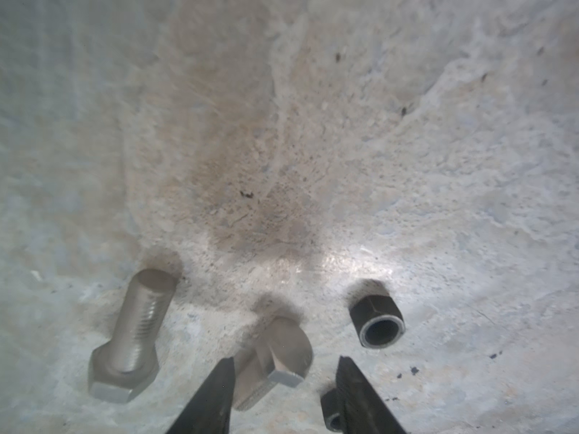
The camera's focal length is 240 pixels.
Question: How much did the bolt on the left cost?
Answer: Can't tell from the photo.

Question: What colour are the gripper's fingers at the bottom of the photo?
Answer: The gripper's fingers are black.

Question: farther from camera: the point at x=549, y=298 or the spot at x=325, y=150?
Answer: The point at x=549, y=298.

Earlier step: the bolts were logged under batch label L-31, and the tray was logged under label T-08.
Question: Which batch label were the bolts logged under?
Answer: The bolts were logged under batch label L-31.

Question: Does the point at x=82, y=403 appear deeper in the image than the black hex nut at x=376, y=319? (yes/no)
Answer: Yes.

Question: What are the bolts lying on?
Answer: The bolts are lying on a mottled grey and brown surface.

